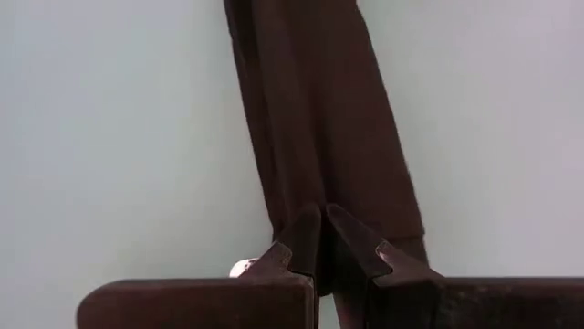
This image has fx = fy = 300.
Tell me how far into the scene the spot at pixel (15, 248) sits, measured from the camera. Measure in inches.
Approx. 5.2 inches.
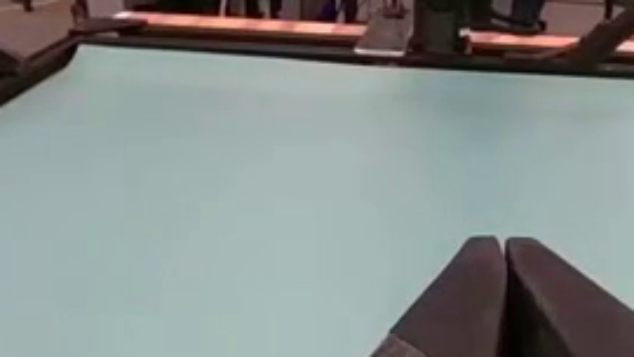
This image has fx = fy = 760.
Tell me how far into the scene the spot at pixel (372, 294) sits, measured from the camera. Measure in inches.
Approx. 17.3 inches.
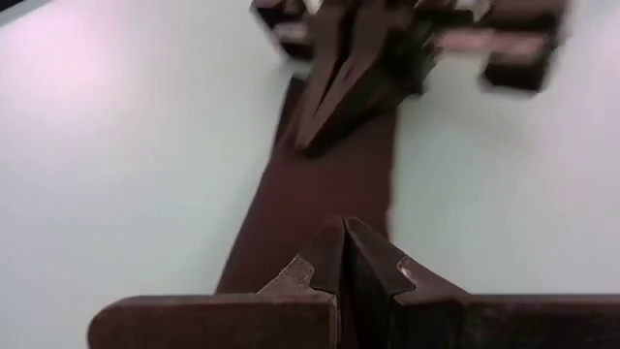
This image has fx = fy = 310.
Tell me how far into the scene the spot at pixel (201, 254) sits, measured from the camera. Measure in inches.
Approx. 6.2 inches.
